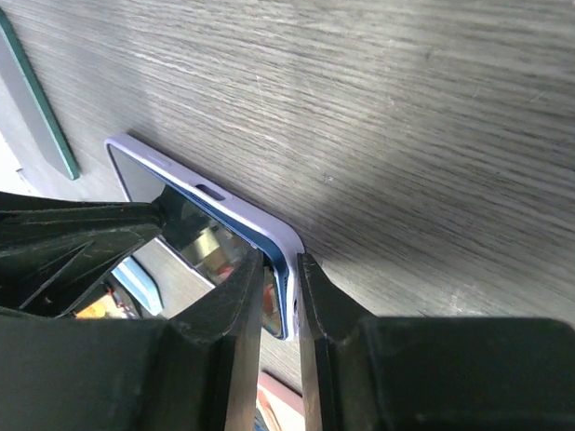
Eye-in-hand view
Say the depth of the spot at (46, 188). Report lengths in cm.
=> 54.4 centimeters, roughly.
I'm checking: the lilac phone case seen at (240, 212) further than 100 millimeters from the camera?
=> yes
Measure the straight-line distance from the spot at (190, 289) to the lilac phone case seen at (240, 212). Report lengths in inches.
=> My estimate is 6.8 inches.
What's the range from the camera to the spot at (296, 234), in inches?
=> 5.9 inches, roughly.
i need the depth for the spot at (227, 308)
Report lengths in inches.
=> The camera is 3.3 inches from the spot at (227, 308).
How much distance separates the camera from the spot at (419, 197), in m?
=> The spot at (419, 197) sits about 0.101 meters away.
